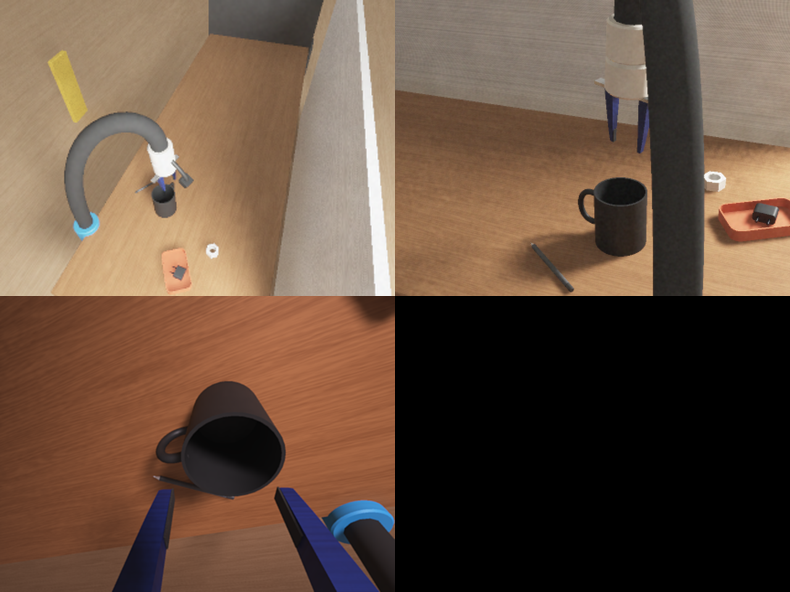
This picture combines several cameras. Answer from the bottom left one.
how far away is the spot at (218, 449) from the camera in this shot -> The spot at (218, 449) lies at roughly 24.2 cm from the camera.
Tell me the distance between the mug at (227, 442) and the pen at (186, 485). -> The pen at (186, 485) lies at a distance from the mug at (227, 442) of about 10.0 cm.
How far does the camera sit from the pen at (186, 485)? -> The distance from the camera to the pen at (186, 485) is 29.9 cm.
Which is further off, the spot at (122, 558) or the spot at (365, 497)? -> In terms of distance to the camera, between the spot at (122, 558) and the spot at (365, 497) the larger belongs to the spot at (122, 558).
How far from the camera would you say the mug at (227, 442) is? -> The mug at (227, 442) has a depth from the camera of 25.6 cm.
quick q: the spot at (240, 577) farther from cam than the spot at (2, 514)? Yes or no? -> Yes
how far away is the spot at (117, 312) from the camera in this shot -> Seen from the camera, the spot at (117, 312) lies at a depth of 19.2 cm.
